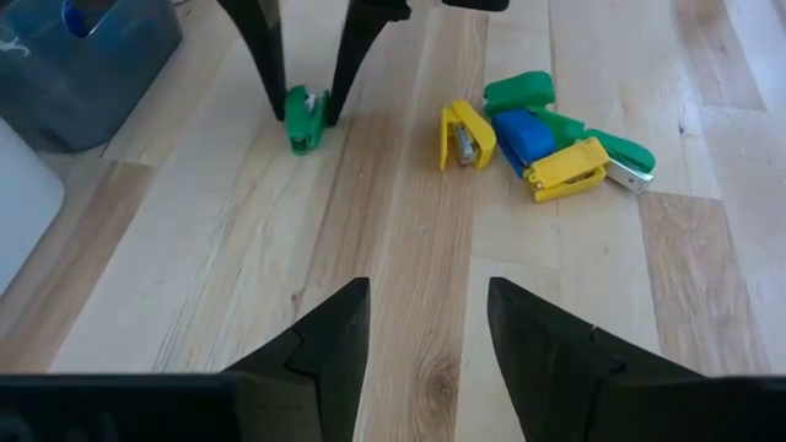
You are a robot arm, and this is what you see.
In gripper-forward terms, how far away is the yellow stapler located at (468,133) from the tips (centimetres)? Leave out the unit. 12.4
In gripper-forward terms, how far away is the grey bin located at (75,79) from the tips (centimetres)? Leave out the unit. 12.3
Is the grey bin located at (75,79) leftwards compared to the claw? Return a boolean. true
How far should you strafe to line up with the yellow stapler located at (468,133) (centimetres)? 2.9 to the right
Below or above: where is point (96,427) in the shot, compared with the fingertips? below
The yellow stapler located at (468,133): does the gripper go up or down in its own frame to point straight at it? up
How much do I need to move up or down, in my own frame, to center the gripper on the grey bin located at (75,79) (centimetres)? 5.7 up
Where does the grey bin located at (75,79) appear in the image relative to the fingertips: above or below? above
